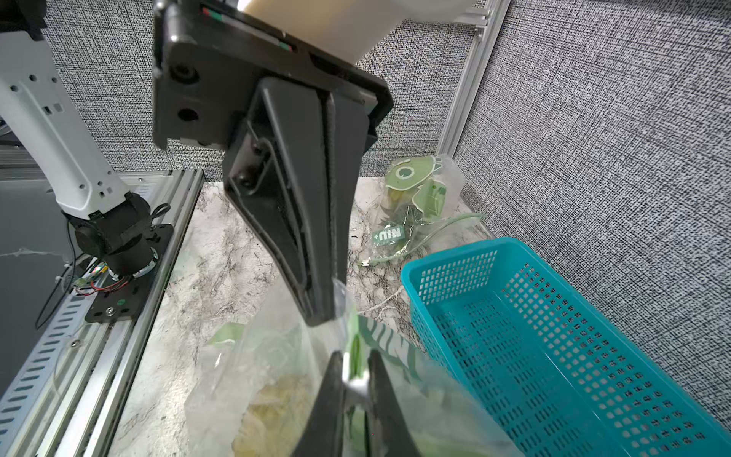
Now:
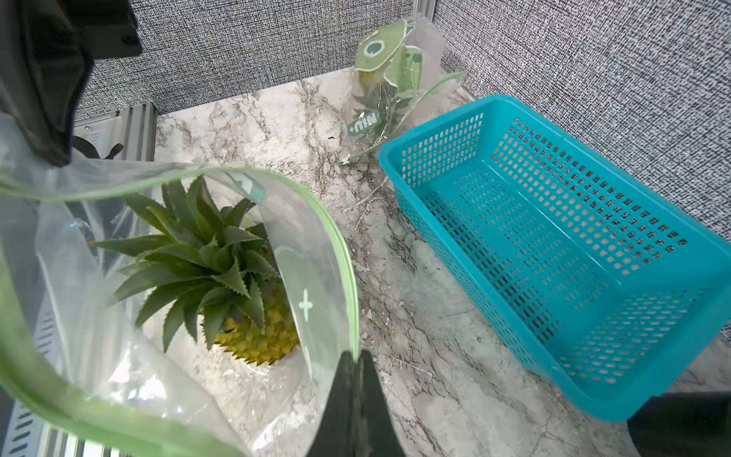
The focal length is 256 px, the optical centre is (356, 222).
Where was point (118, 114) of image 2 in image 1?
[171, 173]
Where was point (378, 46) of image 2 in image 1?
[409, 171]
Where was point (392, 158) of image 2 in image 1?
[412, 276]
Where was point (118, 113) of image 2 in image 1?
[171, 172]
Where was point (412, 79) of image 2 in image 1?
[436, 207]
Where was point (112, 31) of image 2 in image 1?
moved
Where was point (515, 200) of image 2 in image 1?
[525, 341]
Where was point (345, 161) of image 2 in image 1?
[365, 263]
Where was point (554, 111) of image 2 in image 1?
[560, 260]
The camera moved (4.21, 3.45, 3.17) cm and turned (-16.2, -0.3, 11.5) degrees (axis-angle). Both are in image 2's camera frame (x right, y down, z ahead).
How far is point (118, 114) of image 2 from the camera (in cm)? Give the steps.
Match in image 1: (171, 173)
Lens distortion: small, but non-square pixels can throw off triangulation
Depth ≈ 62.0 cm
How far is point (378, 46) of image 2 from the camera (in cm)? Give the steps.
Match in image 1: (409, 171)
Lens distortion: small, but non-square pixels can throw off triangulation
Depth ≈ 51.7 cm
